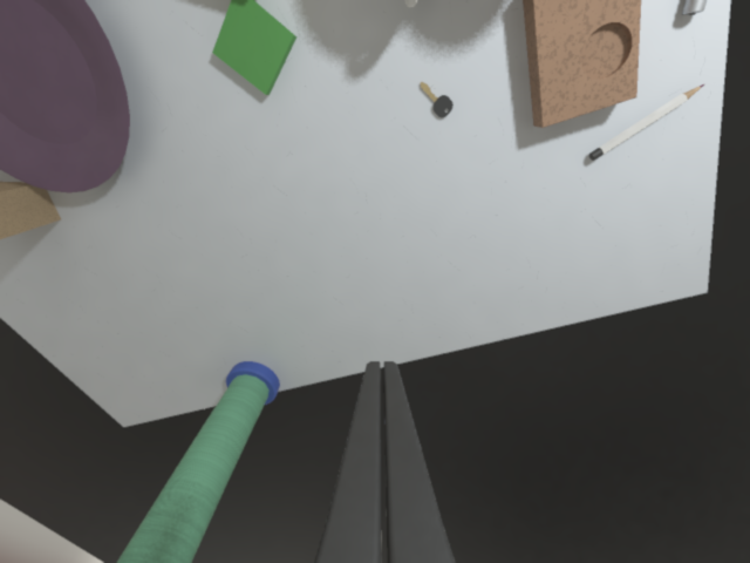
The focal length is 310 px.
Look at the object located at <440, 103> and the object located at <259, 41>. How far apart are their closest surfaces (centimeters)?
13.0
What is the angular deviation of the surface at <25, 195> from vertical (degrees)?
0
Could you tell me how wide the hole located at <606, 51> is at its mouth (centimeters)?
4.0
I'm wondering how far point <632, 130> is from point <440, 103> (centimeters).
19.4
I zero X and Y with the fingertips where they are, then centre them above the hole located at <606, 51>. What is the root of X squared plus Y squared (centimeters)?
20.4
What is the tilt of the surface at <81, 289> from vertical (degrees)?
90
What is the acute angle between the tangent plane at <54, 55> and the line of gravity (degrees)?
90
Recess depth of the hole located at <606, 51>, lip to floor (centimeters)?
0.7
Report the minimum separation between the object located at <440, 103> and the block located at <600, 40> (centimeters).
7.5
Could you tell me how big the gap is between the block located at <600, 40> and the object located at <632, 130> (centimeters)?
2.9
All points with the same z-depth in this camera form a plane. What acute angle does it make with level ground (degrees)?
30
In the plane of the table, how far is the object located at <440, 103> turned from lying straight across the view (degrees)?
42
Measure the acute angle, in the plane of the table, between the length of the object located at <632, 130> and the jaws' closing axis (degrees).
38
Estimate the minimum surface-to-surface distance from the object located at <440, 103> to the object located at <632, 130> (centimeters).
15.3
